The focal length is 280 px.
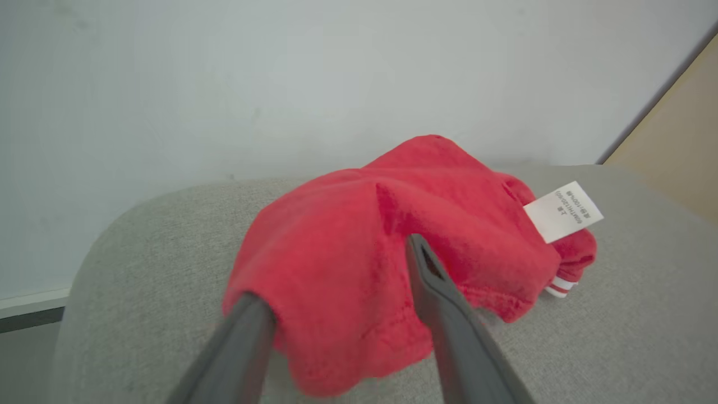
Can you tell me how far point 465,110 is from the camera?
45.0 cm

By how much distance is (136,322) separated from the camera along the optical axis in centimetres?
13.3

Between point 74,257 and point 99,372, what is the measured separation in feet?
1.163

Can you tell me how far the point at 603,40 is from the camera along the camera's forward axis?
45.0cm

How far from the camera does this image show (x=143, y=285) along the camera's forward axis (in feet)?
0.477

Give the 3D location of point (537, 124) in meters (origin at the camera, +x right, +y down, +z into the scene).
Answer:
(0.382, -0.209, 0.560)

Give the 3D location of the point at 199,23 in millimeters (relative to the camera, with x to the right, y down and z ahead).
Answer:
(-145, -185, 244)

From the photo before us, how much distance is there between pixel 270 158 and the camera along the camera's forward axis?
0.376 m

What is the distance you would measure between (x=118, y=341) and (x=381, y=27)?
367 mm

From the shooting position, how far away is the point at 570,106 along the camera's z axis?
1.834 ft

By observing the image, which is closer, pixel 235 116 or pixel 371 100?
pixel 235 116

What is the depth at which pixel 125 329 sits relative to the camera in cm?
13.2

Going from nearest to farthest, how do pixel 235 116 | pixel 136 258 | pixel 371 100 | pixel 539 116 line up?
pixel 136 258 → pixel 235 116 → pixel 371 100 → pixel 539 116

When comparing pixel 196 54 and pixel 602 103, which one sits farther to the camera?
pixel 602 103

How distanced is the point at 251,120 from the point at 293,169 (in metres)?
0.095

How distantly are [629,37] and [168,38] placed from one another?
0.752 m

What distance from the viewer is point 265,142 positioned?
0.356 meters
